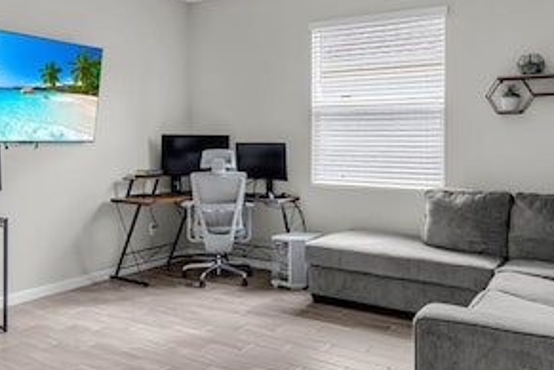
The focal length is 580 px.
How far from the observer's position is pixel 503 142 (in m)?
4.84

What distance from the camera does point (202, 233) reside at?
5140 millimetres

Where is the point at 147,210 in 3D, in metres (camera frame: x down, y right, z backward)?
(0.25, -1.32, -5.72)

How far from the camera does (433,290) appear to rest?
4305 mm

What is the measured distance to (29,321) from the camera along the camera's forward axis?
397cm

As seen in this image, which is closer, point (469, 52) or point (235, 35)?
point (469, 52)

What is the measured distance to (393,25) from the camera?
5.21m

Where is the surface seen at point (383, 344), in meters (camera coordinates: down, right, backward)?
(0.99, 0.64, -3.88)

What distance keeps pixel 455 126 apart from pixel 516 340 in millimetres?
3045

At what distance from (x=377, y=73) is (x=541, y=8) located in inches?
51.9

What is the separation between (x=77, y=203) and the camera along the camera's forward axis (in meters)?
4.90

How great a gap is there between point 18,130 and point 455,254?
3.36 metres

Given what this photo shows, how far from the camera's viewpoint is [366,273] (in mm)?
4497

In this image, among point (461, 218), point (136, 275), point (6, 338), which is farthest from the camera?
point (136, 275)

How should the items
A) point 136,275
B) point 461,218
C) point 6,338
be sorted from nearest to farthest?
point 6,338, point 461,218, point 136,275

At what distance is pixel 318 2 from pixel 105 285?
3263 mm

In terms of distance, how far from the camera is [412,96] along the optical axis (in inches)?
204

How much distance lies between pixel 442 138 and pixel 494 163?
1.42ft

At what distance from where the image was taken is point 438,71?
5079mm

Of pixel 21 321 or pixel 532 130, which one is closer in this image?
pixel 21 321

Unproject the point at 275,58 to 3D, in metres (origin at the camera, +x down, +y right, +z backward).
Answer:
(-1.27, -0.04, -5.78)

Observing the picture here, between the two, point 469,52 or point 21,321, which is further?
point 469,52

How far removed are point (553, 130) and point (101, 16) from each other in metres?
3.82
